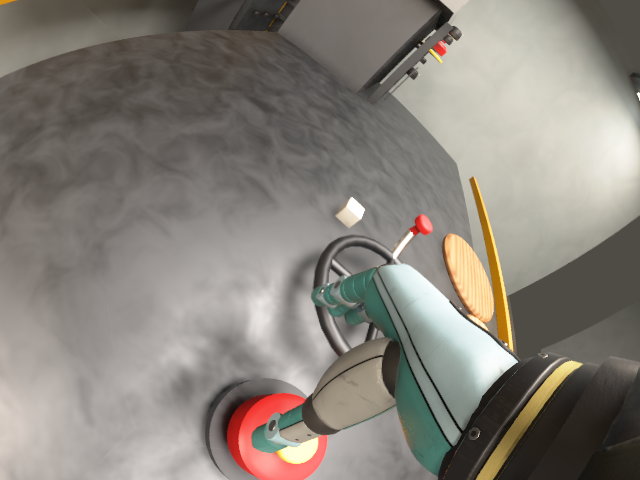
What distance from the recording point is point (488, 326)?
2757 millimetres

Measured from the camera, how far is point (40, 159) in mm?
177

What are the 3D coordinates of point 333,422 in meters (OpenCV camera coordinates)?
(0.006, 0.075, 0.096)

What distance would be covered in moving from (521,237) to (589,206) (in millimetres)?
857

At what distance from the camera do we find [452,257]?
60.3 centimetres

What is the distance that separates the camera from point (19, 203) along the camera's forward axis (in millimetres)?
149

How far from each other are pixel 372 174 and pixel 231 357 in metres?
0.483

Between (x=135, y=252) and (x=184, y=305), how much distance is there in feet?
0.226

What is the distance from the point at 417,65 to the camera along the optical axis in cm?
182.0

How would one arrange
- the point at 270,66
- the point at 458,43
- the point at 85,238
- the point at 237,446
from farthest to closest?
the point at 458,43
the point at 270,66
the point at 85,238
the point at 237,446

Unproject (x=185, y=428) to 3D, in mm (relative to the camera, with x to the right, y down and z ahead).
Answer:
(-110, 154, 170)

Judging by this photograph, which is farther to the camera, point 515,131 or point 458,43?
point 515,131

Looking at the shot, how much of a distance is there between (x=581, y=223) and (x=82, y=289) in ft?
11.105

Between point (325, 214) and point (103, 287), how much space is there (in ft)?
1.028

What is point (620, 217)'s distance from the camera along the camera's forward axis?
1.651 metres

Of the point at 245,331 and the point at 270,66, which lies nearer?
the point at 245,331

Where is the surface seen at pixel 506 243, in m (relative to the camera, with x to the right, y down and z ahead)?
(1.948, 0.037, 2.432)

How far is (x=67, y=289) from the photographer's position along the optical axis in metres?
0.161

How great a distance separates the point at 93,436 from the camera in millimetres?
119

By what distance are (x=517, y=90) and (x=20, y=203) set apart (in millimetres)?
2653

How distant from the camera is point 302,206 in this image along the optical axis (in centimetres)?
39.4

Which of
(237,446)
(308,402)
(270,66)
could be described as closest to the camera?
(308,402)
